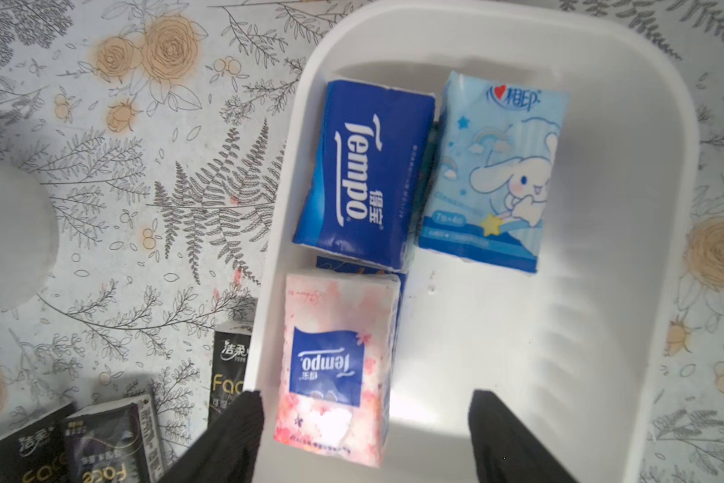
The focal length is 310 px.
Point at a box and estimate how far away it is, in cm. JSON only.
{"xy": [547, 338], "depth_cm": 18.2}
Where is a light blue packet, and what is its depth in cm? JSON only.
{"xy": [495, 169], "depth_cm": 12.6}
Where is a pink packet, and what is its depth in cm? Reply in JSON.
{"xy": [335, 366], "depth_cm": 13.1}
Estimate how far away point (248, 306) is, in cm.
20.2
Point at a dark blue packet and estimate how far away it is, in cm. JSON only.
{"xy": [366, 173], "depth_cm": 13.1}
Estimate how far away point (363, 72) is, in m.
0.144
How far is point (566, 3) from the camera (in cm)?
18.4
